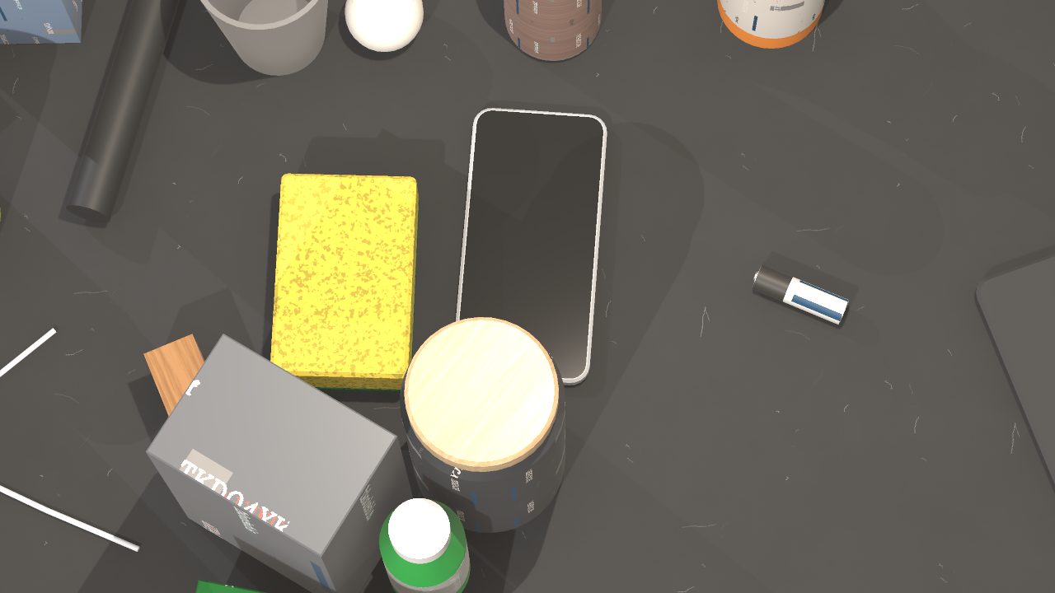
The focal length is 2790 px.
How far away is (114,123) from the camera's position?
58.93 inches

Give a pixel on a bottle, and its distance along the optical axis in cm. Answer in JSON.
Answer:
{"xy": [424, 548], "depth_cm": 135.1}

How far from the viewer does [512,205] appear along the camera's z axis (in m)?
1.50

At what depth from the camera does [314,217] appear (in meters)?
1.47

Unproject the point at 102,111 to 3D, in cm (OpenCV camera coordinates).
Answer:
(-22.9, -10.0, 150.1)

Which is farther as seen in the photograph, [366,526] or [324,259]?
[324,259]

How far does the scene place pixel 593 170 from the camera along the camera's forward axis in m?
1.50

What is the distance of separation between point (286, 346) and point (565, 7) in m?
0.23

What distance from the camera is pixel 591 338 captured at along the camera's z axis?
1480mm

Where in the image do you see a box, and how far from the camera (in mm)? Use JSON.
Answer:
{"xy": [281, 469], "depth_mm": 1308}

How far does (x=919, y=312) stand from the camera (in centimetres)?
148.8

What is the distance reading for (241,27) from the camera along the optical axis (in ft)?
4.71

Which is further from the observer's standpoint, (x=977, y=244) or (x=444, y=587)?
(x=977, y=244)

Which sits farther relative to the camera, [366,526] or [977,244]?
[977,244]

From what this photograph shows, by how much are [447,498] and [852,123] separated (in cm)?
31.8

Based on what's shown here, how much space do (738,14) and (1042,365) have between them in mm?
248

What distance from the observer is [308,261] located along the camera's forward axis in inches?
57.70

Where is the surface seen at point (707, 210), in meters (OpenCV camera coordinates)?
(0.097, -0.047, 1.506)

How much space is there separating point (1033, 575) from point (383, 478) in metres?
0.35
